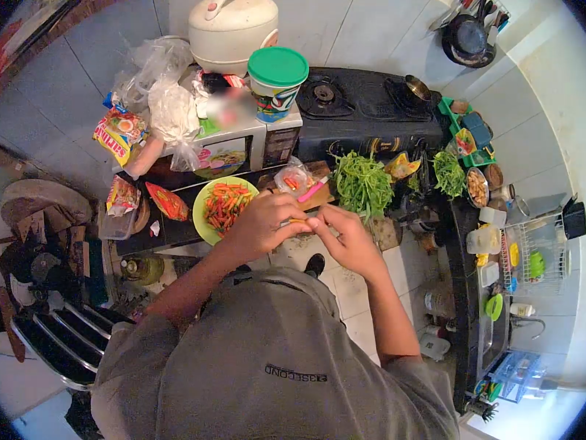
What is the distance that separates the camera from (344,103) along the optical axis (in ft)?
2.38

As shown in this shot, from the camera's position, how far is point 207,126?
452 millimetres

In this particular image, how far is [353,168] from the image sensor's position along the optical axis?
0.68 meters

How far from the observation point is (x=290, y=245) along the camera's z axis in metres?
1.49

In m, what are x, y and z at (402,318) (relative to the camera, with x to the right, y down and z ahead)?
(0.201, 0.180, 0.350)

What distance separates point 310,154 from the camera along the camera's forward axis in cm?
72.7

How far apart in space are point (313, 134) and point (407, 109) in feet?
1.48

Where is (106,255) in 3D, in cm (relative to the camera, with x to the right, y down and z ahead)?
(-135.0, 26.3, 120.3)

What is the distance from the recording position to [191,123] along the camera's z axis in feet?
1.32

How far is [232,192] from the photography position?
667 millimetres

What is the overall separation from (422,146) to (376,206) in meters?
0.40

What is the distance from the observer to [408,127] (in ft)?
2.56

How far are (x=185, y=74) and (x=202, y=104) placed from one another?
15.6cm

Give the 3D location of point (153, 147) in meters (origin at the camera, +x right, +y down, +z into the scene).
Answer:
(-0.301, -0.157, 0.401)

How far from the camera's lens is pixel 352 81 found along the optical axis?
73.7 centimetres
